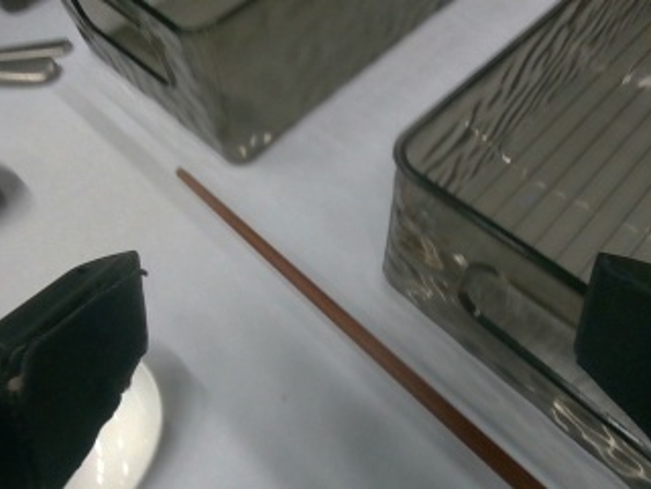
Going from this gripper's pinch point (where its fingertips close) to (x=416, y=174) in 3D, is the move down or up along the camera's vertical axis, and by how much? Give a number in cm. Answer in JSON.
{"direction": "up", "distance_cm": 2.5}

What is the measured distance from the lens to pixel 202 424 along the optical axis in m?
0.163

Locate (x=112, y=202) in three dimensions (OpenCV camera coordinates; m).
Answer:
(-0.104, -0.020, 0.214)

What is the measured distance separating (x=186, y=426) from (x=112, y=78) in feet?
0.670

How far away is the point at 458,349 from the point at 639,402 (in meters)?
0.096

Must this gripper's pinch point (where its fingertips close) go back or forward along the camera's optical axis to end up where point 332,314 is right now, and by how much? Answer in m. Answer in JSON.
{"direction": "forward", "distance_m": 0.068}

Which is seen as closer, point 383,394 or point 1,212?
point 383,394

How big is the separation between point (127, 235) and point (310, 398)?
114mm

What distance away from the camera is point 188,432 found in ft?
0.530

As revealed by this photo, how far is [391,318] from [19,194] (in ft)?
0.638

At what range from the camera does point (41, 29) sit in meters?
0.284

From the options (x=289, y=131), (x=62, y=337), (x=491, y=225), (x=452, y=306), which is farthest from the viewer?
(x=289, y=131)

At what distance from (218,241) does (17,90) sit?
0.563ft

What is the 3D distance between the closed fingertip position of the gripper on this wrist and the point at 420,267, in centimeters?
4.5

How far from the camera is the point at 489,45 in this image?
9.95 inches

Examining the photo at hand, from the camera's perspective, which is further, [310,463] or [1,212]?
[1,212]

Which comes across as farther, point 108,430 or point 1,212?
point 1,212

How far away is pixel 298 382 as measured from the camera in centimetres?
16.8

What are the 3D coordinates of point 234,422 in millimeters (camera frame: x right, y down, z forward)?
(-34, 66, 163)

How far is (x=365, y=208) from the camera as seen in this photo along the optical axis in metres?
0.204

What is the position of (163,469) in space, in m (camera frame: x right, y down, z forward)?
(-0.058, 0.080, 0.156)

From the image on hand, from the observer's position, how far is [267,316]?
182 mm

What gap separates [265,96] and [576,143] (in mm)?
148

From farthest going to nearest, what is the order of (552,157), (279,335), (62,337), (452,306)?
1. (552,157)
2. (279,335)
3. (452,306)
4. (62,337)

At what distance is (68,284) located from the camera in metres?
0.072

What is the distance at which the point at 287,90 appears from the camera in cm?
20.8

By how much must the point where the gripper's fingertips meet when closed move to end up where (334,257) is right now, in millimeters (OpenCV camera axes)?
(-2, -1, 81)
